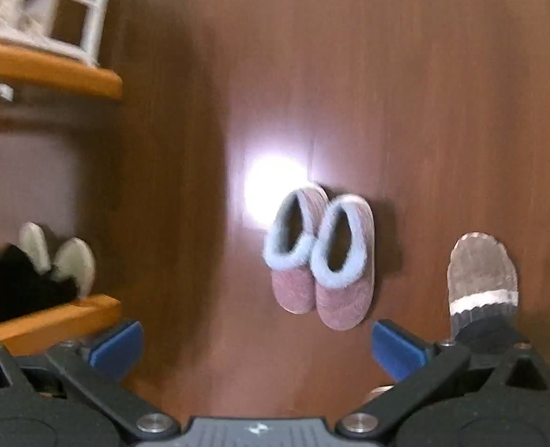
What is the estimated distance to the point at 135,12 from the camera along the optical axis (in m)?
0.795

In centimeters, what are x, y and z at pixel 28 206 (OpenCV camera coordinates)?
(-91.7, -7.4, 107.3)

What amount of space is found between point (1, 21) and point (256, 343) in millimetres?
983

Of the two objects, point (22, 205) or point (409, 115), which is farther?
point (22, 205)

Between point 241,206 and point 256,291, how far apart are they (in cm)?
18.5

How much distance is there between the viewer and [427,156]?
58.6cm

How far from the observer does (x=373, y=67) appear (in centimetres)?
60.2

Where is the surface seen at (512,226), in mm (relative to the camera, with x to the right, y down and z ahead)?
(437, 2, 536)

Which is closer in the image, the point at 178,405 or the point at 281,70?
the point at 281,70

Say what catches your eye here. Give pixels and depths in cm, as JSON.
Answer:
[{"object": "wooden shelf", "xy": [32, 325], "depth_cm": 64.4}, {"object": "single brown slipper", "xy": [482, 281], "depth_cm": 47.5}, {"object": "dark wooden floor", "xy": [431, 74], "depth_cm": 56.3}]

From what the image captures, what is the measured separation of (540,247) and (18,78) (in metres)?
1.103

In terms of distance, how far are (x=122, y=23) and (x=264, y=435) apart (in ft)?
3.510

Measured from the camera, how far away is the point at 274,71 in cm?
67.5

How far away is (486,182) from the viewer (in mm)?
548

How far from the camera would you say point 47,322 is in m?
0.679

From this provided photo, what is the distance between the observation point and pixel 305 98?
0.660 metres

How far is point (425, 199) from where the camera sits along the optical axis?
59.6cm
